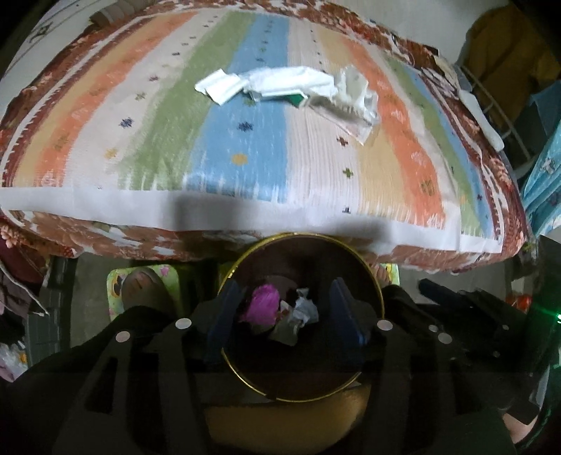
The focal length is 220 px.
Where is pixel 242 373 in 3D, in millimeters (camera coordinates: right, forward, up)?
(-53, 225, -180)

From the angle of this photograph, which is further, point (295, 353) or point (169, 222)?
point (295, 353)

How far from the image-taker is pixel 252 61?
34.2 cm

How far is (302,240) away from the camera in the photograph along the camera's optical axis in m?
0.31

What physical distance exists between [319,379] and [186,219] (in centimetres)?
30.3

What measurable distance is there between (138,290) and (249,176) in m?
0.38

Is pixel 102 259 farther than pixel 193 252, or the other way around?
pixel 102 259

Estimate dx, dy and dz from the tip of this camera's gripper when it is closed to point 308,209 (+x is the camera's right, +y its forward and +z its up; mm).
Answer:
(30, 136, 62)

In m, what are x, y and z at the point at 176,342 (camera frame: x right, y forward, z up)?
(-0.040, 0.065, -0.041)

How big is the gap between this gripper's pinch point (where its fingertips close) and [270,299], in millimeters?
338

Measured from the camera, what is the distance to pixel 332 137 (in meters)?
0.30

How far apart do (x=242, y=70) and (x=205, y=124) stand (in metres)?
0.17

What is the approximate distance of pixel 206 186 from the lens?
0.23m

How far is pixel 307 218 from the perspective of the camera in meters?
0.27

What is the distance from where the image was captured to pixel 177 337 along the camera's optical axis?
68 millimetres

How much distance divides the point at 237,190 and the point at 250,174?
0.085 ft

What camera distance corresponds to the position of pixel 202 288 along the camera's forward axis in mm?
551

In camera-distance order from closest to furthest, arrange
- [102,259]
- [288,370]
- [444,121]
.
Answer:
[288,370] < [444,121] < [102,259]

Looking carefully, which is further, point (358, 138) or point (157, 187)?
point (358, 138)

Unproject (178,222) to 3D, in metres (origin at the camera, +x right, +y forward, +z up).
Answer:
(-0.127, 0.236, 0.011)

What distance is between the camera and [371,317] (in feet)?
0.26

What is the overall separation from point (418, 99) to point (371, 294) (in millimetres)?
637

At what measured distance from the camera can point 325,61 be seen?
1.345ft

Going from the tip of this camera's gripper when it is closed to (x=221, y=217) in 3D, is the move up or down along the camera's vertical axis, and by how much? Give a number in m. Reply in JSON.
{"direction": "up", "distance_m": 0.052}

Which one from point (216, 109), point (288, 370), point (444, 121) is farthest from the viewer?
point (444, 121)

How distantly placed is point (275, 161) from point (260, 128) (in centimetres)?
6.1

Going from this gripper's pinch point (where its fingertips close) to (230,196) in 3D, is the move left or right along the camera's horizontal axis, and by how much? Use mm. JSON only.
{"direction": "left", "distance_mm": 61}
